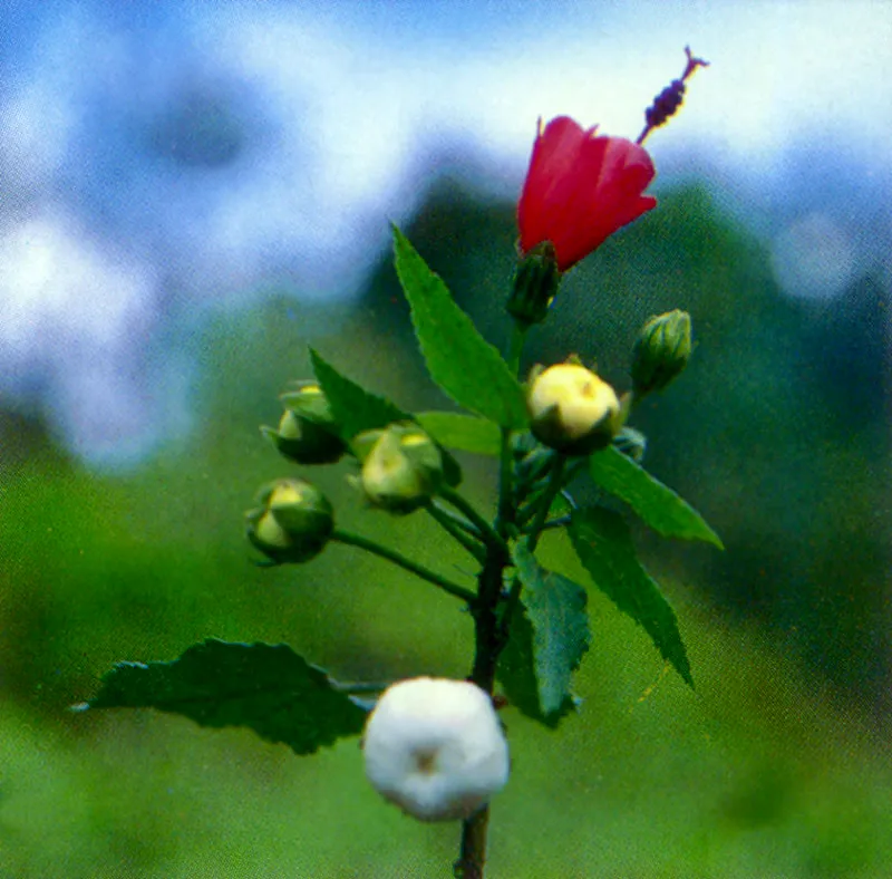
Tell me how far into the scene the green leaf at <241, 693> sits, measured from the camera.
A. 25.9 cm B. 45.9 cm C. 81.2 cm
Answer: A.
Which sits closer to the camera, the cotton-like white puff at <436, 749> or the red flower petal at <581, 190>, in this frame?
A. the cotton-like white puff B. the red flower petal
Answer: A.
what is distance of the plant branch at <486, 611> to the camera
A. 13.8 cm B. 24.6 cm
Answer: B.
What distance separates the green stem at <504, 447> from the green leaf at <241, 693>?
A. 1.4 cm B. 2.7 cm C. 9.6 cm D. 5.1 cm
Answer: D.
What depth does the camera see the green stem at <504, 447> at?
A. 37.3 cm B. 24.4 cm
Answer: B.
What distance is the spot at <554, 221> from the camera at?
A. 51.9 cm B. 14.0 cm C. 26.9 cm
Answer: C.
Tell me the distance from the viewpoint to the spot at <545, 180>.
A. 26.8 cm B. 51.8 cm
Answer: A.
